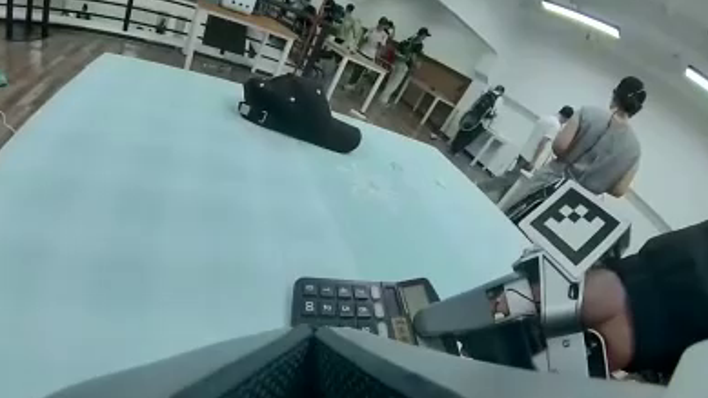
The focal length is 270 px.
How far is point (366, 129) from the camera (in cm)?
85.3
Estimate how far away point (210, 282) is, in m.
0.246
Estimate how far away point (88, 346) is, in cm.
15.3
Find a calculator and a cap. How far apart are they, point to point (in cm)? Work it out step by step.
Calculator: at (354, 302), depth ≈ 26.6 cm
Cap: at (301, 115), depth ≈ 54.4 cm
Gap across the image ≈ 28.1 cm
Depth gap = 54.4 - 26.6 = 27.8 cm
Distance = √(gap across the image² + depth gap²) = √(28.1² + 27.8²) = 39.5 cm
